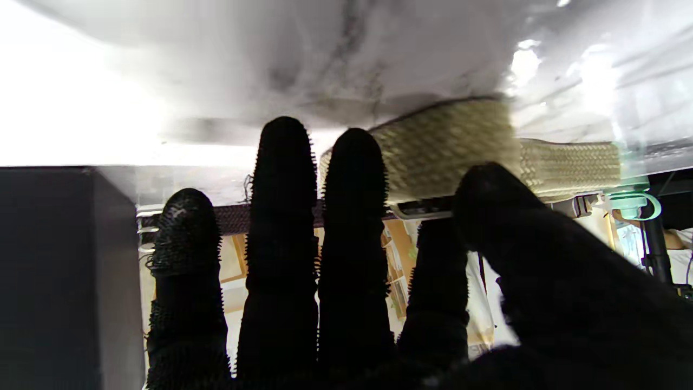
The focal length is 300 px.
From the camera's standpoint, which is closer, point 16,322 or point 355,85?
point 355,85

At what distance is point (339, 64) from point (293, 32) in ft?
0.06

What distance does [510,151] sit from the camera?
0.10 m

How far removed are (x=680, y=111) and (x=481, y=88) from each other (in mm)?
152

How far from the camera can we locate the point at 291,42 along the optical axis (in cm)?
6.4

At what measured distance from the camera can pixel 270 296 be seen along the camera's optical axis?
8.4cm

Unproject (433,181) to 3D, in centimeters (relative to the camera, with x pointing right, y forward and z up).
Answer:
(3.4, 10.5, 0.6)

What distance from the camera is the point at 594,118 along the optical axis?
152 mm

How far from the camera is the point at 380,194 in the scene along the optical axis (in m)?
0.09

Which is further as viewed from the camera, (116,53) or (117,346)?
(117,346)

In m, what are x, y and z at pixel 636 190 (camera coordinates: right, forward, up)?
(0.668, 0.652, 0.018)

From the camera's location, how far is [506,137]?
0.10 meters

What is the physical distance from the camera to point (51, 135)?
0.310 ft

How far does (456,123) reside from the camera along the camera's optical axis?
0.335 ft

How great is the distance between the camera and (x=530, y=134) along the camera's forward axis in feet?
0.56

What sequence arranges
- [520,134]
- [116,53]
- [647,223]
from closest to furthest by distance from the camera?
[116,53] < [520,134] < [647,223]

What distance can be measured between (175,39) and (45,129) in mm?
67

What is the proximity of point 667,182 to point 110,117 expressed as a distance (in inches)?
36.56

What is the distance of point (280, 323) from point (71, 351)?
0.10 metres

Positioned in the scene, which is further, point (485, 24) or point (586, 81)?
point (586, 81)

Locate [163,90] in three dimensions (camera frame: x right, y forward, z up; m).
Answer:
(-0.046, 0.077, 0.028)

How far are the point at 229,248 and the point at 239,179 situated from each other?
0.49m

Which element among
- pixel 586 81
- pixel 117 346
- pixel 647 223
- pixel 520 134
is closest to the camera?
pixel 586 81
